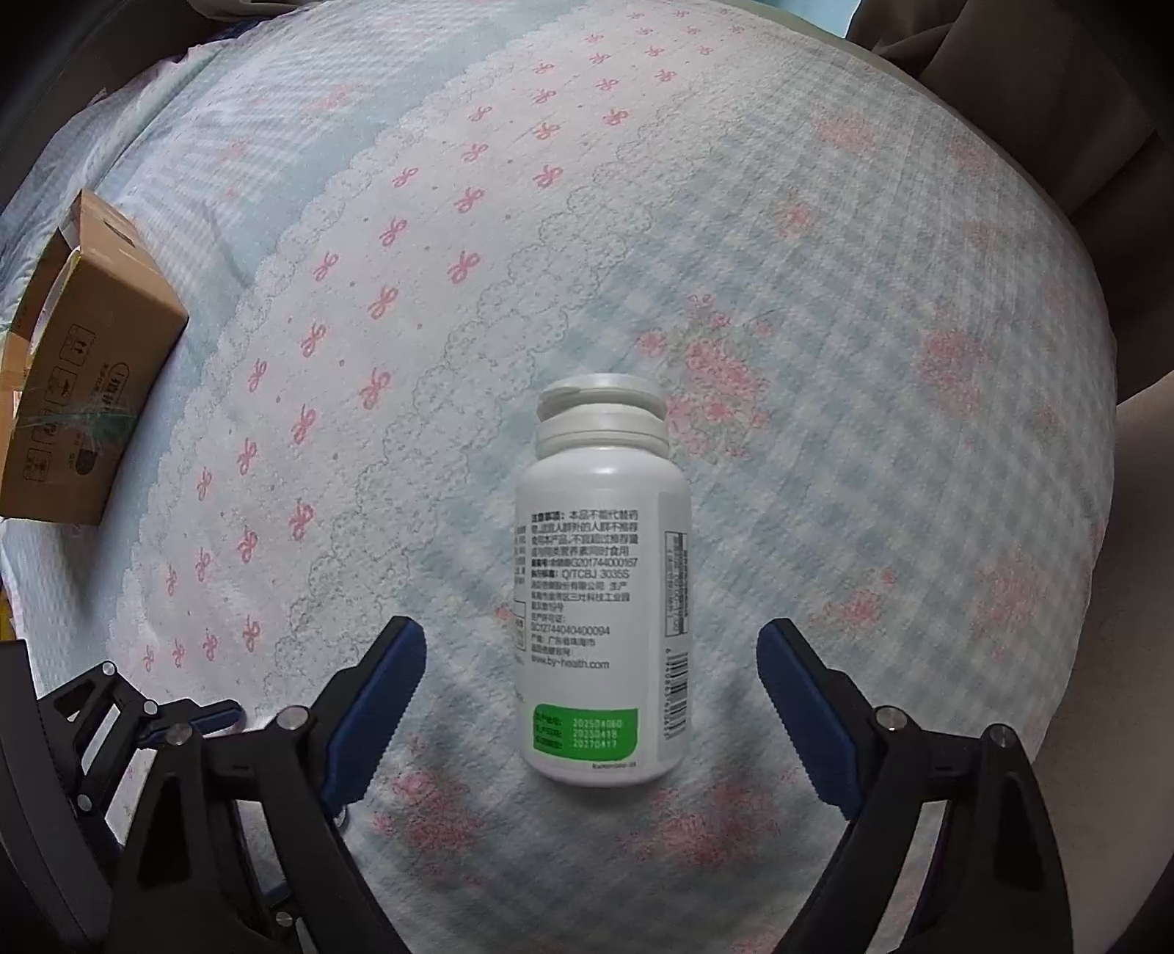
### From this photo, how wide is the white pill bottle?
1.7 inches

